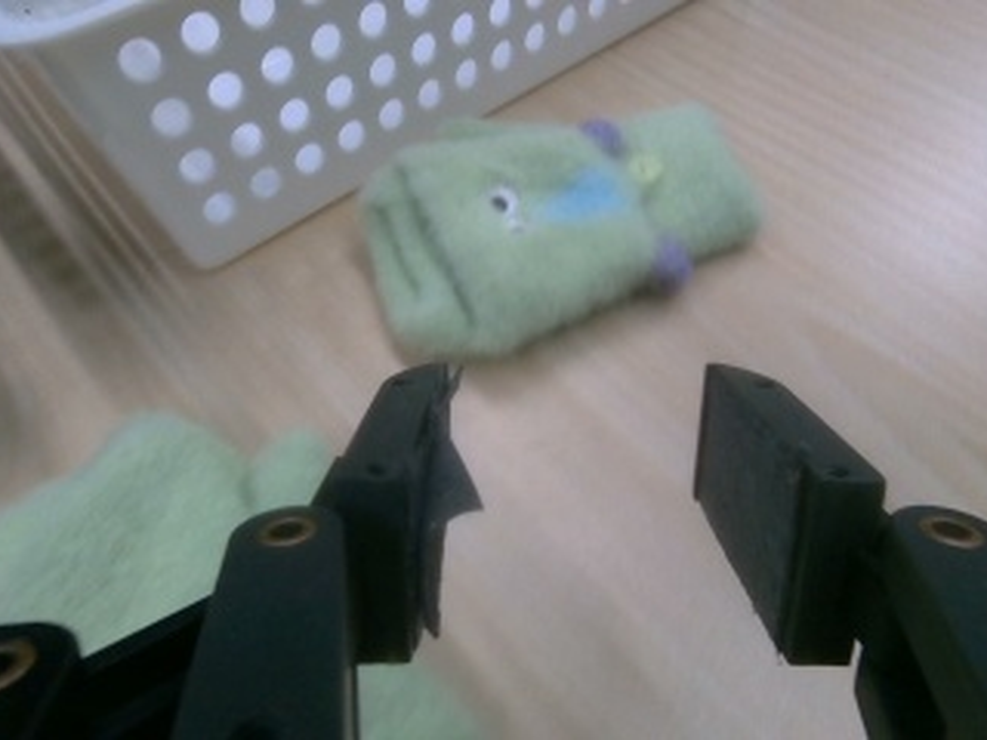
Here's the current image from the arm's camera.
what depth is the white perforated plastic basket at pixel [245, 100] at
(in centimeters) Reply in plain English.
The white perforated plastic basket at pixel [245, 100] is at a depth of 17.3 centimeters.
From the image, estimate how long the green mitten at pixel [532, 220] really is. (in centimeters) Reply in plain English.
In the real world, the longest dimension of the green mitten at pixel [532, 220] is about 11.3 centimeters.
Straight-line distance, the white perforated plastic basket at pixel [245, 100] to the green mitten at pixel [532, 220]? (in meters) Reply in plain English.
Measured point to point, the white perforated plastic basket at pixel [245, 100] and the green mitten at pixel [532, 220] are 0.081 meters apart.
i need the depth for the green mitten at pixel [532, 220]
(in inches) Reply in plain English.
Measured from the camera, the green mitten at pixel [532, 220] is 7.3 inches away.
